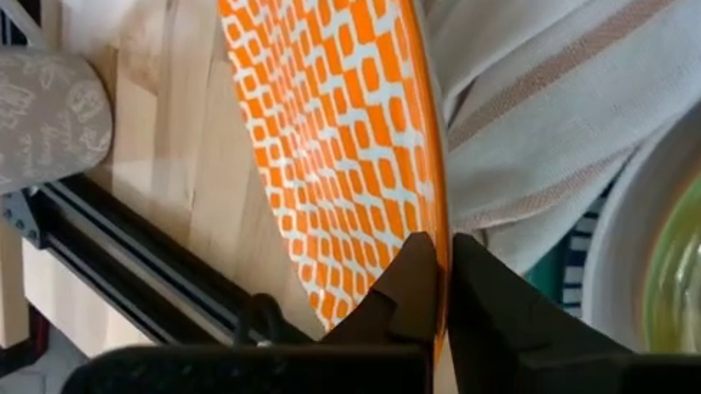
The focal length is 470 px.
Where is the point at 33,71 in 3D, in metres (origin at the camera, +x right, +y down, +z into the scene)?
(-0.199, -0.079, 0.302)

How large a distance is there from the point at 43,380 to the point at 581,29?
3248mm

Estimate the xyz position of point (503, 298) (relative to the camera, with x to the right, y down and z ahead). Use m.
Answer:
(0.024, 0.016, 0.072)

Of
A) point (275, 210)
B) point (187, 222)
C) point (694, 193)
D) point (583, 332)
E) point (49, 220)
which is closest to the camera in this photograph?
point (583, 332)

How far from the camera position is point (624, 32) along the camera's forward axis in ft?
0.362

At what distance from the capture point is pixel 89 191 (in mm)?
374

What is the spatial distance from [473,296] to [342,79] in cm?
8.5

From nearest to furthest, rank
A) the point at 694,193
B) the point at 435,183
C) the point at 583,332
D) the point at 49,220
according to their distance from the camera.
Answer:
the point at 583,332, the point at 435,183, the point at 694,193, the point at 49,220

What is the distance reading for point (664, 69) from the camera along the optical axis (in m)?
0.106

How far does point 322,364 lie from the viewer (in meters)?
0.036

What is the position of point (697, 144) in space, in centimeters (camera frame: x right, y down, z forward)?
(9.3, -1.4, 11.6)

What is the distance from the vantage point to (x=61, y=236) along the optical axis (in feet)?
1.351

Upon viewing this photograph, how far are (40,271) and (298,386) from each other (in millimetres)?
543

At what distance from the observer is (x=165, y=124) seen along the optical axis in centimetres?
31.5

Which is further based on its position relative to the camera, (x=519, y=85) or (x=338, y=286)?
(x=338, y=286)

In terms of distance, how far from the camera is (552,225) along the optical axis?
137 mm

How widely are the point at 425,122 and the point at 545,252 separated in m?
0.081

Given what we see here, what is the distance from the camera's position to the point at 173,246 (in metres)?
0.344

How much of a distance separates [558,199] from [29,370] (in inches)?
129.80

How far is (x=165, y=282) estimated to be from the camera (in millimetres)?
331

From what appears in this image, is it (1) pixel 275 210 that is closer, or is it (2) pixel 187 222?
(1) pixel 275 210

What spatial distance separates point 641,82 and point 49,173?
1.147ft

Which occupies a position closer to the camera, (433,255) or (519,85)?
(433,255)
